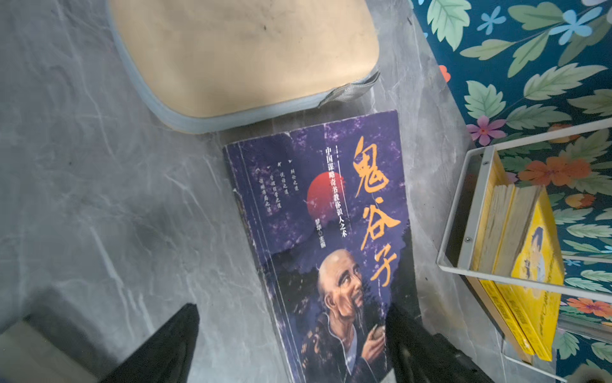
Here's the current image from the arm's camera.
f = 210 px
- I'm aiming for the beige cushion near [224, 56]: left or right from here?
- Left.
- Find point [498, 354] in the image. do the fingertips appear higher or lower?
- Higher.
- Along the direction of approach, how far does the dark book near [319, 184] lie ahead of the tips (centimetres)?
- 8.5 centimetres.
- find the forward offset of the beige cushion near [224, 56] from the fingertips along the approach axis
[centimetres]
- 5.9 centimetres.
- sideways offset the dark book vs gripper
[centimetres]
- Right by 2.1 centimetres.
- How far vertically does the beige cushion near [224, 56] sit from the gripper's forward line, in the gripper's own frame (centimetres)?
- Up by 9.7 centimetres.
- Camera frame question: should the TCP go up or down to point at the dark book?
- Up.
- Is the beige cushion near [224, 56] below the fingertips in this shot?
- No.
